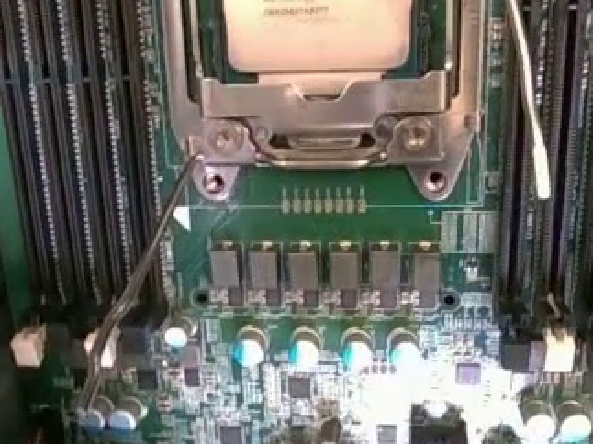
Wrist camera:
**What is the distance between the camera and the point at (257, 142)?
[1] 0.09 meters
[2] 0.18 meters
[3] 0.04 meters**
[2] 0.18 meters

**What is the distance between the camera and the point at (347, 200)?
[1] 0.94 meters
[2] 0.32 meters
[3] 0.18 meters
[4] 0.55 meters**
[3] 0.18 meters

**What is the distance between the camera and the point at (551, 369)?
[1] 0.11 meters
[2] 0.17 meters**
[2] 0.17 meters

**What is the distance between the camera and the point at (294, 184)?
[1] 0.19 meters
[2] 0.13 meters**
[1] 0.19 meters

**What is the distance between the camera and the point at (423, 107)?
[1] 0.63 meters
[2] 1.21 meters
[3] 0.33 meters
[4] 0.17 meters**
[4] 0.17 meters

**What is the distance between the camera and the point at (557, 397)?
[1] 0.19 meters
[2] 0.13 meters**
[1] 0.19 meters

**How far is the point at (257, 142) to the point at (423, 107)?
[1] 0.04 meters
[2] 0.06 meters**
[1] 0.04 meters

